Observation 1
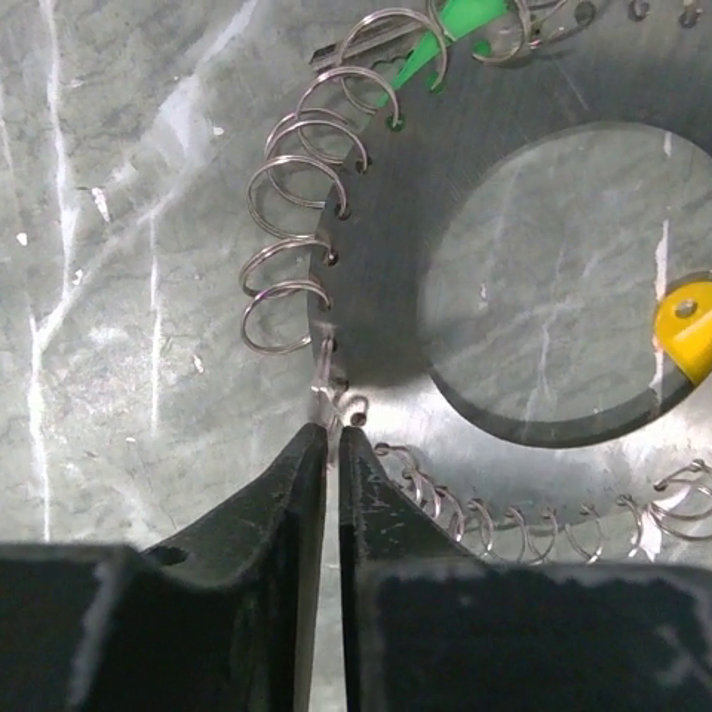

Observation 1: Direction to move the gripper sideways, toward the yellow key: right.
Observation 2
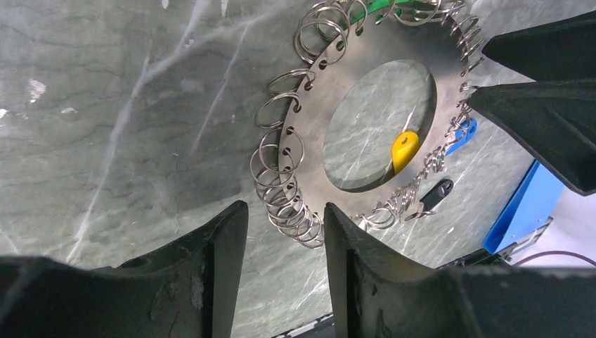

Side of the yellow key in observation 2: right.
